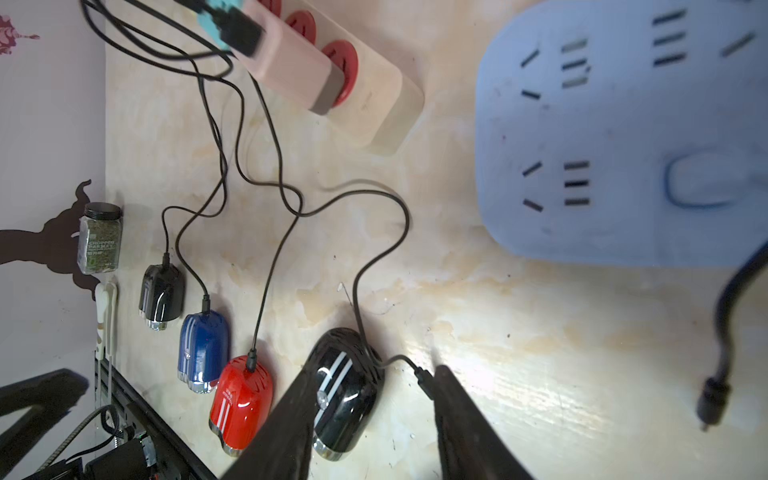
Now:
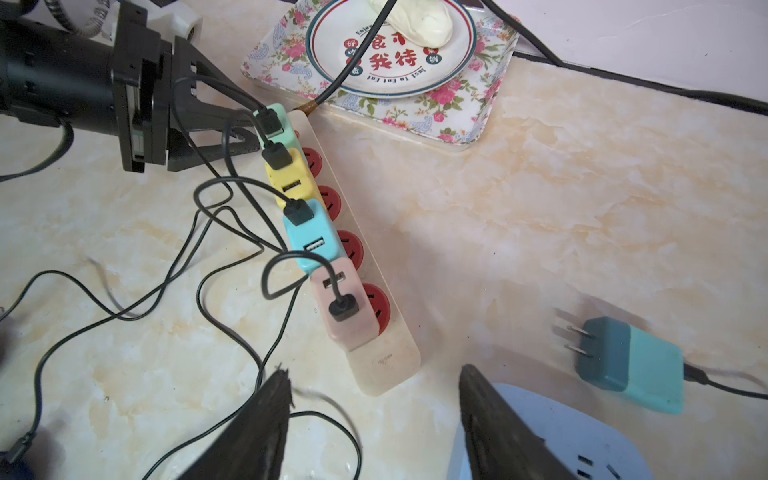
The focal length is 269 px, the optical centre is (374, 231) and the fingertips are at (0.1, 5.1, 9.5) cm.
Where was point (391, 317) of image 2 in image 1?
[359, 57]
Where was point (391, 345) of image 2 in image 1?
[368, 83]
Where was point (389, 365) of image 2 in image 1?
[372, 103]
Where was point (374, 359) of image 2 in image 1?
[357, 110]
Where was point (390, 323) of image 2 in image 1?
[360, 64]
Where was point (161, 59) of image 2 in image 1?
out of view
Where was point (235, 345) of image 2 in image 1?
[277, 189]
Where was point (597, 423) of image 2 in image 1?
out of view
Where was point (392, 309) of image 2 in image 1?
[357, 49]
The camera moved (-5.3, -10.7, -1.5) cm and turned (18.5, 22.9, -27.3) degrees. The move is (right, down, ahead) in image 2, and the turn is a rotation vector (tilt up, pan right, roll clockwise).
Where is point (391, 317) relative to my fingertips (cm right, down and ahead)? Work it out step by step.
In image 1: (359, 57)
Lens distortion: small, but non-square pixels can throw off triangulation
Estimated depth ≈ 18.8 cm
Right of the camera ≈ 1.2 cm
Down from the camera ≈ 5.6 cm
From the fingertips = (right, down, depth) - fingertips = (1.2, 5.6, 18.8) - (0.1, 5.1, 9.5) = (1.1, 0.5, 9.3) cm
Would the fingertips close on that exact spot? no
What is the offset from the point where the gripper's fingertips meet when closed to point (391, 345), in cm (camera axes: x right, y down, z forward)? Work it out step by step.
In image 1: (368, 83)
Lens distortion: small, but non-square pixels can throw off triangulation
Estimated depth ≈ 18.0 cm
Right of the camera ≈ 1.2 cm
Down from the camera ≈ 7.1 cm
From the fingertips = (right, down, depth) - fingertips = (1.2, 7.1, 18.0) - (0.1, 5.1, 9.5) = (1.1, 2.0, 8.5) cm
Would the fingertips close on that exact spot? no
